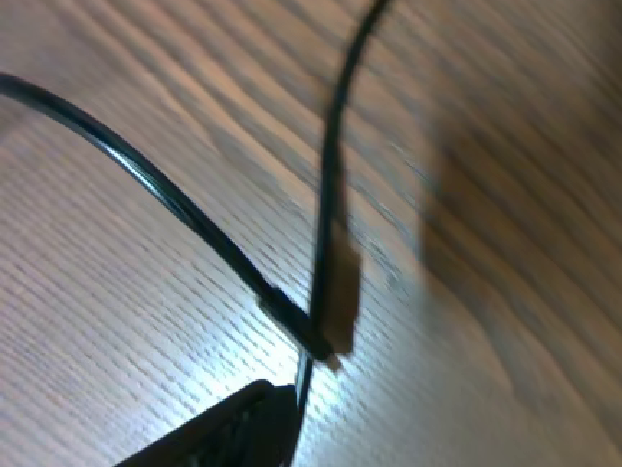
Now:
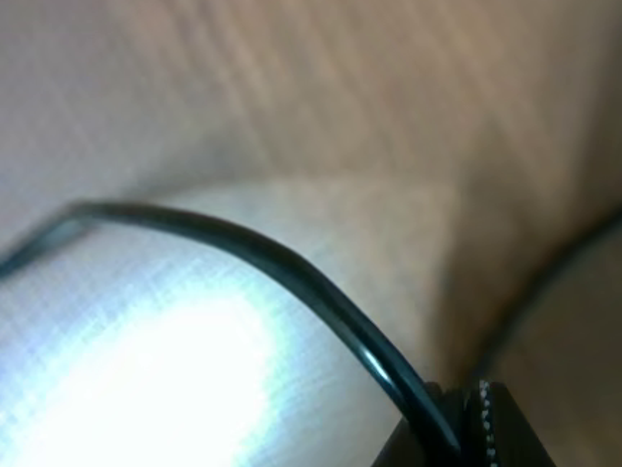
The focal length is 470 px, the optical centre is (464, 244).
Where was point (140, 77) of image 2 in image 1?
out of view
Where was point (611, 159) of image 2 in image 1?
out of view
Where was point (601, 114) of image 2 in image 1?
out of view
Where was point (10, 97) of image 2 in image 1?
out of view
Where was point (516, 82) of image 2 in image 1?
out of view
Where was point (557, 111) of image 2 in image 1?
out of view
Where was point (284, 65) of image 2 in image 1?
out of view
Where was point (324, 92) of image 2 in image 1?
out of view
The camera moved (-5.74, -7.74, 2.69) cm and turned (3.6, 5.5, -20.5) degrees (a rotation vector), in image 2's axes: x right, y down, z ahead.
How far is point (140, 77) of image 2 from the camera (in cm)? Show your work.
Same point in image 1: out of view, so can't triangulate
Estimated depth ≈ 11.9 cm
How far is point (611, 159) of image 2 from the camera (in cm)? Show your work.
Same point in image 1: out of view, so can't triangulate
Estimated depth ≈ 13.5 cm
